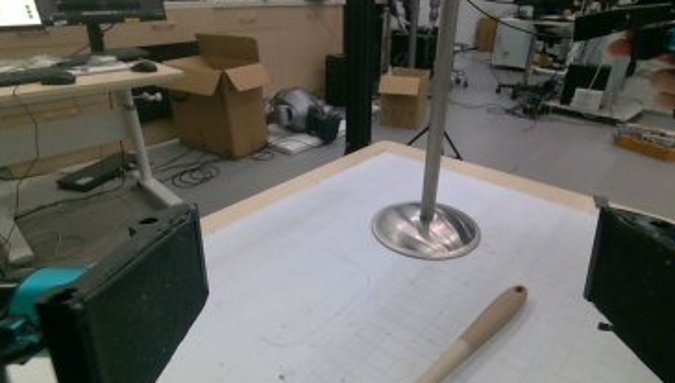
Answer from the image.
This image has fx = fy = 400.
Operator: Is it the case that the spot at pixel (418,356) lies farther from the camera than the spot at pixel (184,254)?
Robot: yes
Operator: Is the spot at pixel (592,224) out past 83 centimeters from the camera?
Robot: no
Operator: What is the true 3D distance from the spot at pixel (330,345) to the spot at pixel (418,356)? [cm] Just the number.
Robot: 8.1
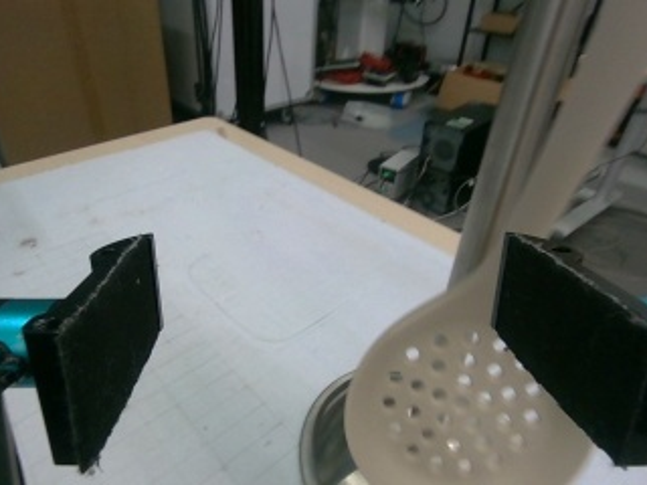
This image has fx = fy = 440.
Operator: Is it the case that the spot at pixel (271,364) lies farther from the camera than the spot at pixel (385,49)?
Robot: no
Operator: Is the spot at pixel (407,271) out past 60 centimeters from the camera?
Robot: no
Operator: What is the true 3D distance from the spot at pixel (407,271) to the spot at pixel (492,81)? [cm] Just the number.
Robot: 229.0
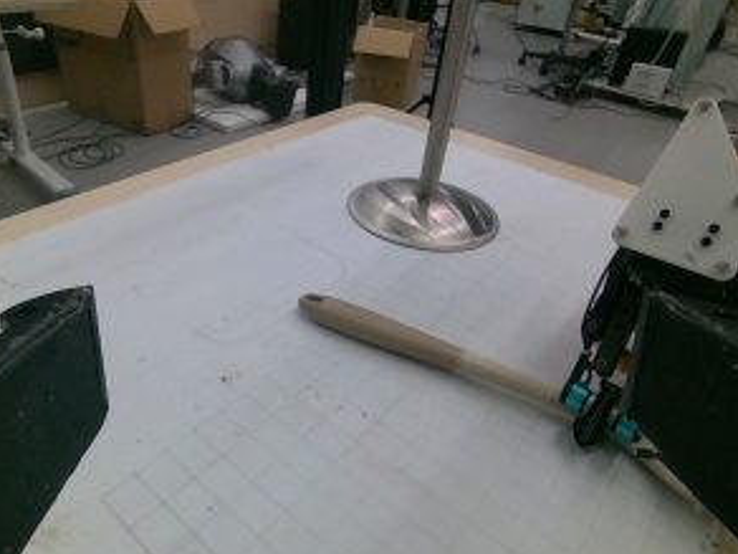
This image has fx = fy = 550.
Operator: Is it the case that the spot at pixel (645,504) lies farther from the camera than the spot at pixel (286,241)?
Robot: no
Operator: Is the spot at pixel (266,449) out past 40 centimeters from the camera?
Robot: no
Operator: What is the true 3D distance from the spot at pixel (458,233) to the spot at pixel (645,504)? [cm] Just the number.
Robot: 26.8
